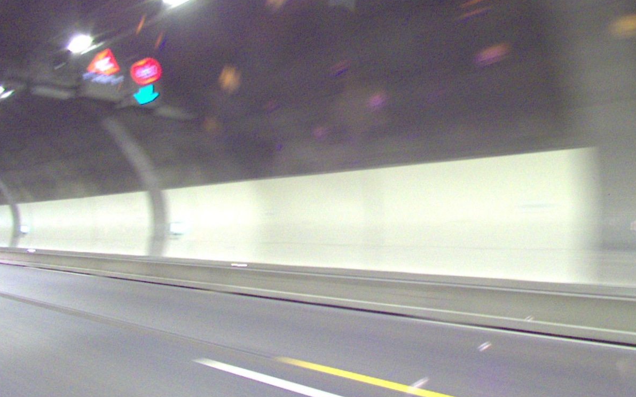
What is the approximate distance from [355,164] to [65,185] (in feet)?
72.2

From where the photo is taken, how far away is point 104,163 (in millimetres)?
27029

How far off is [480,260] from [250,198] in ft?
32.2

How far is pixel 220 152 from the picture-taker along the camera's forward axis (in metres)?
20.4

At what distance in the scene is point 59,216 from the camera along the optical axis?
33.9m

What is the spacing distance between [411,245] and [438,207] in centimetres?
133

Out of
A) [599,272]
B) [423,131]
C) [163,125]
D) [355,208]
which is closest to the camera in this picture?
[599,272]

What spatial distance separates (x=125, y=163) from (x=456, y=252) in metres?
17.6

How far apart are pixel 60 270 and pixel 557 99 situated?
15963 mm

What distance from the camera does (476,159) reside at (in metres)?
13.3

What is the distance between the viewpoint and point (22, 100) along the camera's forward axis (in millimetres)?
25405

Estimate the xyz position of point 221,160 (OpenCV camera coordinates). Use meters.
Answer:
(-3.60, -1.37, 20.65)

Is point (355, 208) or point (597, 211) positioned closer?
point (597, 211)

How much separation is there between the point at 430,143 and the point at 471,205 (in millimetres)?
1939

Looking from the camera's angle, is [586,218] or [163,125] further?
[163,125]

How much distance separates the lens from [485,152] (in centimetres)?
1303

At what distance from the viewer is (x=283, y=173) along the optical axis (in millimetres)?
18557

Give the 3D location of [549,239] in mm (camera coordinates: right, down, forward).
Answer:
(5407, 928, 11992)

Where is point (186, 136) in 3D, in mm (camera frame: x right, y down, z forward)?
(-4981, -2296, 20965)

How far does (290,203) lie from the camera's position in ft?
61.1

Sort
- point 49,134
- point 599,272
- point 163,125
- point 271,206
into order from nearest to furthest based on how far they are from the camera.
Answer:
1. point 599,272
2. point 271,206
3. point 163,125
4. point 49,134

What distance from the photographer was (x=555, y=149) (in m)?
11.8

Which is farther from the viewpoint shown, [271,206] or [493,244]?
[271,206]
